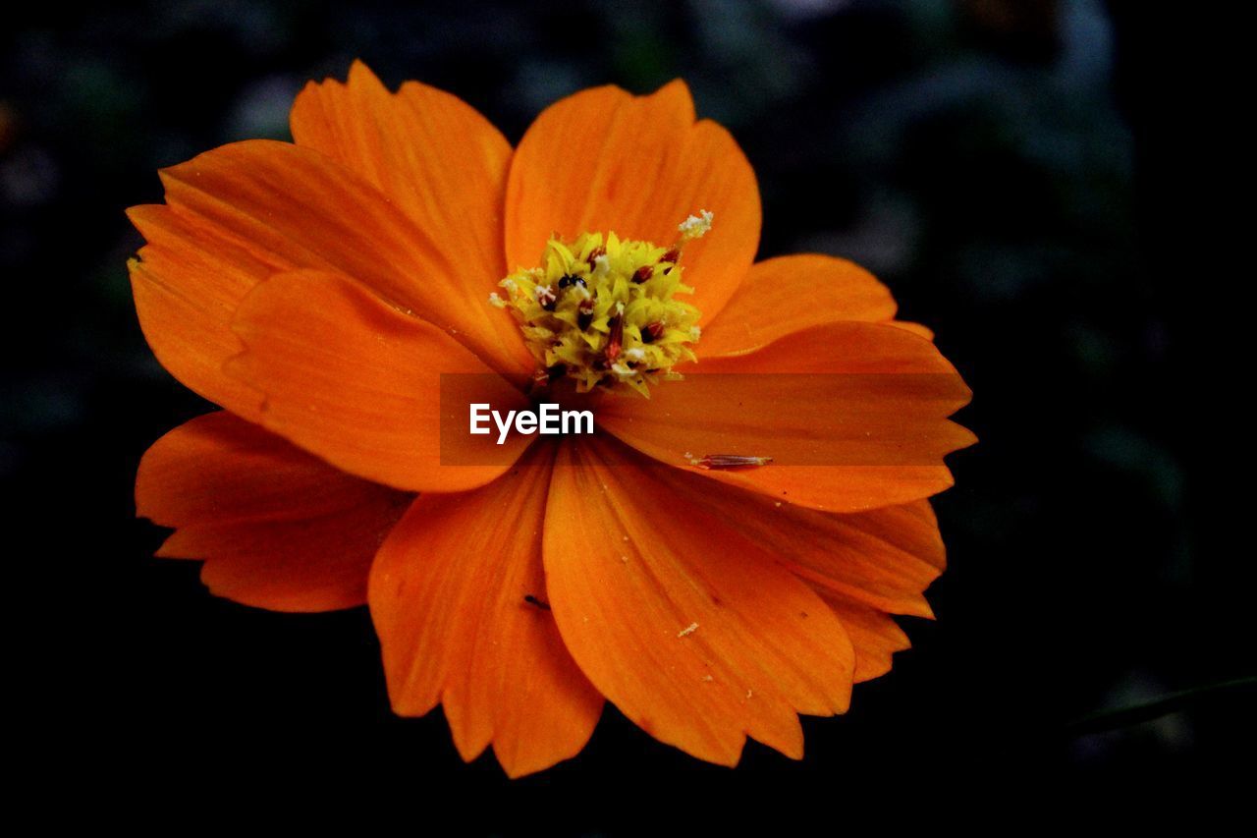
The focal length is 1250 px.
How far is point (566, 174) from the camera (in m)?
0.091
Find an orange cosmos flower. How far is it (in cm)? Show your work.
Position in the image: (544, 530)
Edges: (136, 222), (928, 605)
Size in the image = √((928 - 136)² + (605 - 222)²) = 880 px
Real size ≈ 5.7 cm
Distance from the camera = focal length · real size / size in the image = 1250 · 5.7 / 880 = 8.1 cm
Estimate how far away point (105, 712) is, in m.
0.098
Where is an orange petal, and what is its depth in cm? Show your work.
Position in the image: (812, 417)
Edges: (601, 420), (963, 428)
Size in the image = √((963 - 601)² + (428 - 420)²) = 362 px
Real size ≈ 2.5 cm
Distance from the camera = focal length · real size / size in the image = 1250 · 2.5 / 362 = 8.6 cm
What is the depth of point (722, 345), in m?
0.092
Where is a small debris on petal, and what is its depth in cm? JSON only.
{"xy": [727, 461], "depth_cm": 8.4}
